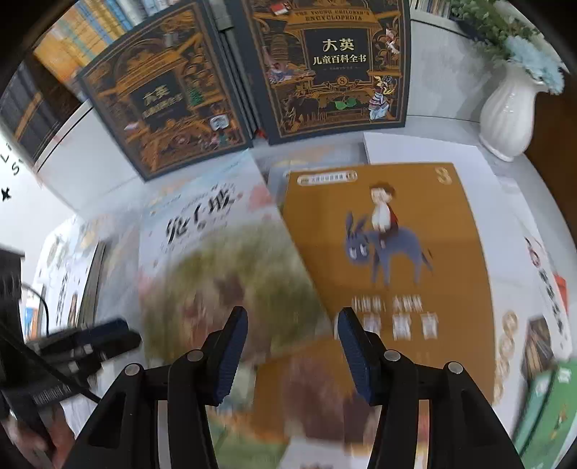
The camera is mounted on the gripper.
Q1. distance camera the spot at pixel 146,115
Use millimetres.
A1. 200 millimetres

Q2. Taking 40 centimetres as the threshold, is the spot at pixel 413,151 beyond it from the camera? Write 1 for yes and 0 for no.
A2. 0

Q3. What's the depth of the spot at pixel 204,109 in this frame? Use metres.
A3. 0.215 metres

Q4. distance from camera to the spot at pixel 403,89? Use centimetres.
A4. 19.9 centimetres

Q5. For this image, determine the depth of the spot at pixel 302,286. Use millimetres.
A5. 152 millimetres

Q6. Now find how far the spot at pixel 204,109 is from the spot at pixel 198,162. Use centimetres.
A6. 8.8 centimetres

